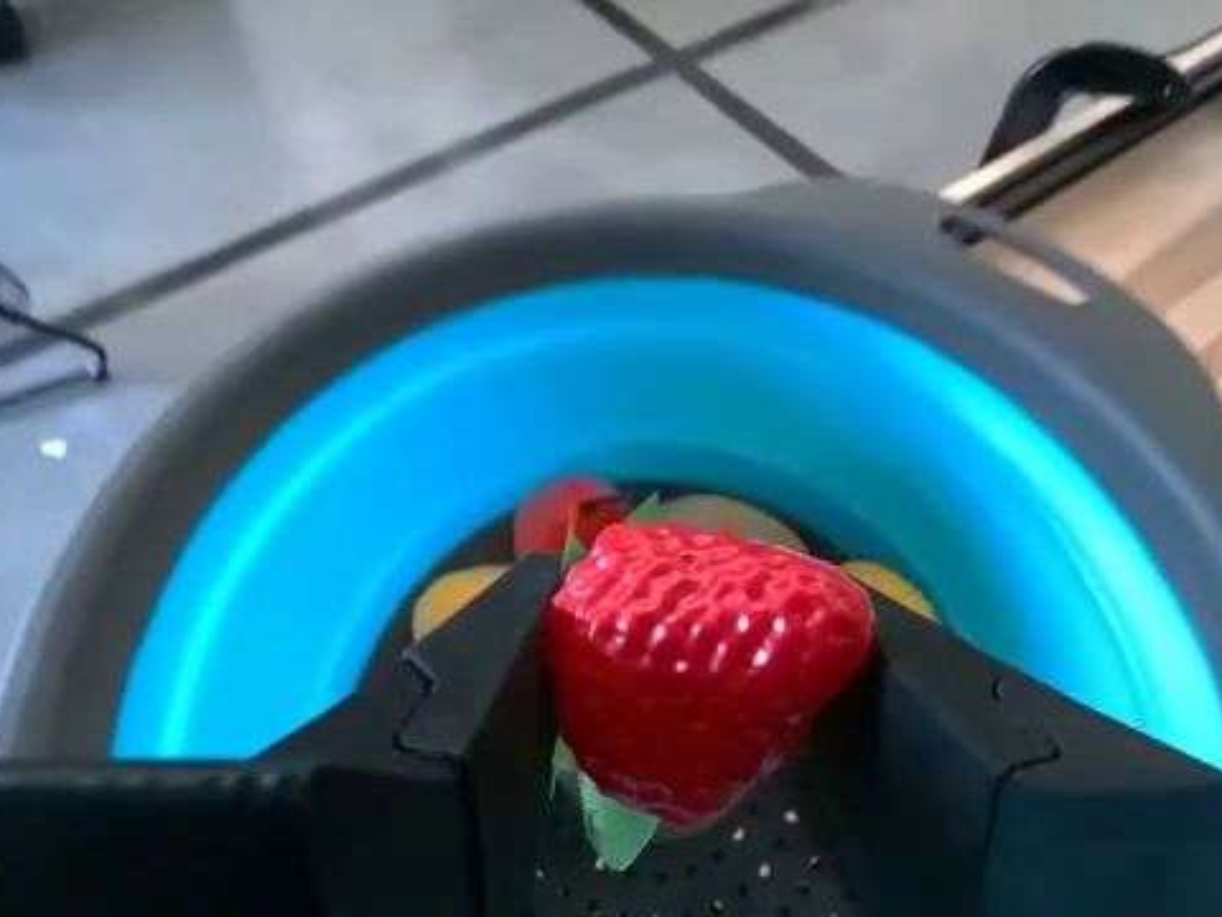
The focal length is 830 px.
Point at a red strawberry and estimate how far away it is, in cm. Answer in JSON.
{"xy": [706, 625], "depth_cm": 8.0}
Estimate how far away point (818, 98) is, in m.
2.029
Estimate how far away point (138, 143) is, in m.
1.970
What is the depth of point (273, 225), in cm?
180.2
